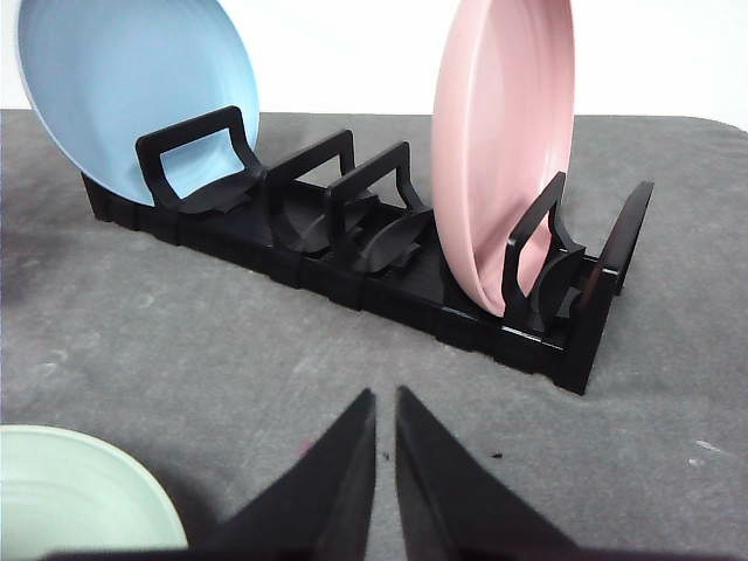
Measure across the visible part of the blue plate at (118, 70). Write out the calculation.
Actual size: about 18.8 cm
Edge pixels: (32, 102), (257, 102)
Size in pixels = 257 - 32 = 225 px
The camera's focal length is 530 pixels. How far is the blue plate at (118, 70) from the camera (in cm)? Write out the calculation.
Distance from the camera = focal length * actual size / size in pixels = 530 * 18.8 / 225 = 44.3 cm
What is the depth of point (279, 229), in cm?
35.6
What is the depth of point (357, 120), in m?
0.67
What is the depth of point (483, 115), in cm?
31.4
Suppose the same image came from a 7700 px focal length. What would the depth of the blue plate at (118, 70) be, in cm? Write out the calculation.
Distance from the camera = focal length * actual size / size in pixels = 7700 * 18.8 / 225 = 643.4 cm
